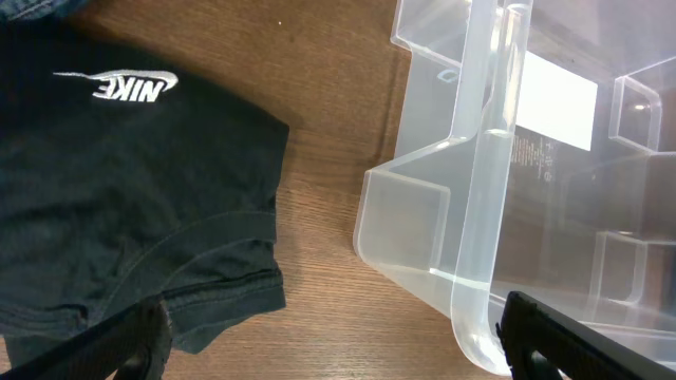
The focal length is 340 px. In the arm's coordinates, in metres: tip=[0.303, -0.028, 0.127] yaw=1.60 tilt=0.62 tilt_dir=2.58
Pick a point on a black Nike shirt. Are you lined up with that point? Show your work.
Black Nike shirt: at (116, 201)
Where the gripper would land, going straight down: (264, 255)
Gap right in the image ≈ -0.074 m
Gap up in the image ≈ 0.031 m
Image right, in the arm's axes = (cos(yaw), sin(yaw)) = (cos(1.60), sin(1.60)) = (-0.029, 1.000)
Image up, in the arm's axes = (-sin(yaw), cos(yaw)) = (-1.000, -0.029)
Move = gap right × image right + gap up × image up = -0.074 × (-0.029, 1.000) + 0.031 × (-1.000, -0.029) = (-0.029, -0.075) m
Target = tip + move = (0.303, -0.028) + (-0.029, -0.075) = (0.274, -0.103) m
Distance to move = √((-0.029)² + (-0.075)²) = 0.080 m
Lined up (within 0.02 m)? 0.080 ≥ 0.02, so no
